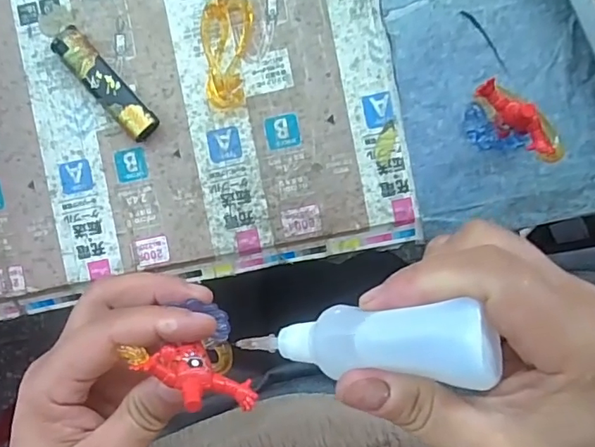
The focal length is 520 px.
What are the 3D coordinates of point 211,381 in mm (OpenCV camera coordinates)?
(-35, 64, 205)

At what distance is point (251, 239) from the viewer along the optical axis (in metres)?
0.323

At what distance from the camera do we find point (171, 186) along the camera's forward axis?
0.322 meters

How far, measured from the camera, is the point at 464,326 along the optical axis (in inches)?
6.71

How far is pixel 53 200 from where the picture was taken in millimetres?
315

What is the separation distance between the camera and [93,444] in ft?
0.671

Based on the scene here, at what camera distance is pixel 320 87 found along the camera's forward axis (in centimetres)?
33.0

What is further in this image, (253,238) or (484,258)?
(253,238)

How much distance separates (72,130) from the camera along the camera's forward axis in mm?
319

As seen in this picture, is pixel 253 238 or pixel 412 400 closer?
pixel 412 400

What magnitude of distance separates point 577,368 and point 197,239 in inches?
8.34

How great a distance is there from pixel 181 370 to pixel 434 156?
0.204m

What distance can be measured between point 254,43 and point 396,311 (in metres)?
0.212

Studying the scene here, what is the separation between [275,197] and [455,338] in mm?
175

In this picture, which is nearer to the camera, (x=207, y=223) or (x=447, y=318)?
(x=447, y=318)

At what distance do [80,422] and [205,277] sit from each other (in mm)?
134

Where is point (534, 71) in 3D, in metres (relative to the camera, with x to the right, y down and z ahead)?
(0.134, -0.086, 0.334)

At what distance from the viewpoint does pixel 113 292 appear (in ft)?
0.744

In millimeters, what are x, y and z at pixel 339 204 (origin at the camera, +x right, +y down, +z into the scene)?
(23, -10, 326)

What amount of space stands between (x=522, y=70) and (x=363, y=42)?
93 mm

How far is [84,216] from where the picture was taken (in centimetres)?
31.6
